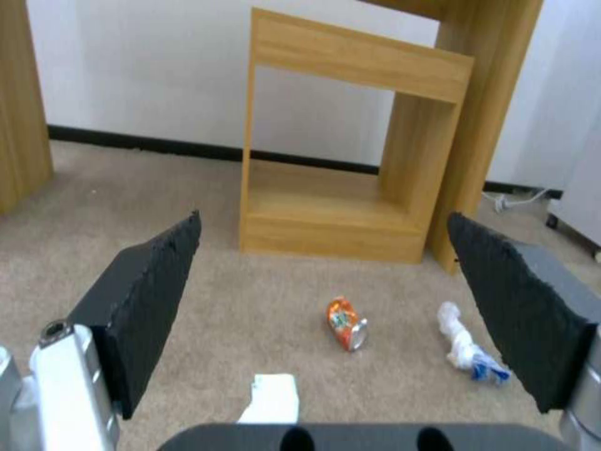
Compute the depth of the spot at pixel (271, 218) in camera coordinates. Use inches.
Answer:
33.6
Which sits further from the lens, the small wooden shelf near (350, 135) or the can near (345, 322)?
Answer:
small wooden shelf
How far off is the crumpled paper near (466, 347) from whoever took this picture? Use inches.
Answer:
25.8
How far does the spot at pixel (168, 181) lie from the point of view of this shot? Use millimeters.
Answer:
1129
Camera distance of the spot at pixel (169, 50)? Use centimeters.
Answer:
120.0
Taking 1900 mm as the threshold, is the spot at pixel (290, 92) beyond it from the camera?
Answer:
No.
